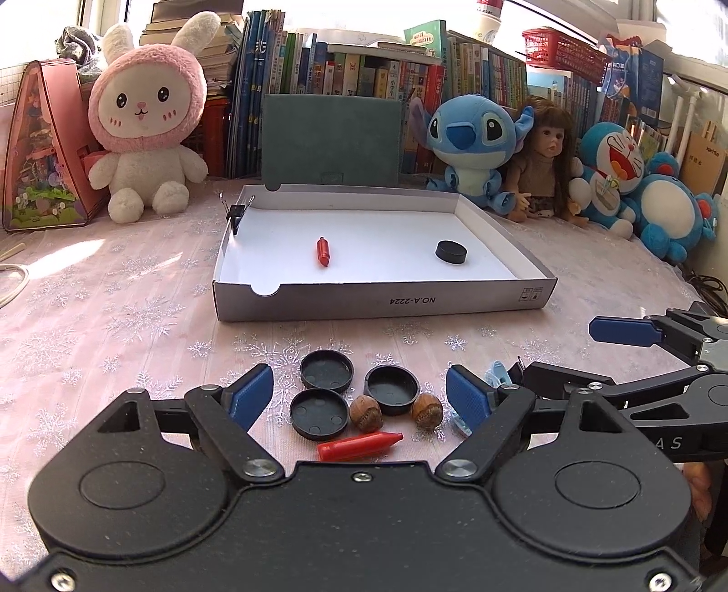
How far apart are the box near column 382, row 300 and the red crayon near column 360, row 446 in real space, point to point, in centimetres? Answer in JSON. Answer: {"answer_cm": 11.7}
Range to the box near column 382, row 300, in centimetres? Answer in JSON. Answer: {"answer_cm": 25.3}
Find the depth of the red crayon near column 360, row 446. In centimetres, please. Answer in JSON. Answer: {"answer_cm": 16.3}
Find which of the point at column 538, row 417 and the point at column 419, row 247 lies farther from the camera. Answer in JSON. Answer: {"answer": "point at column 419, row 247"}
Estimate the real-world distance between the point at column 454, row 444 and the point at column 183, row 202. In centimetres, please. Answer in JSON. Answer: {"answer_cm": 40.5}
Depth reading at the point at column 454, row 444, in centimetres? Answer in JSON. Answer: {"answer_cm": 17.8}
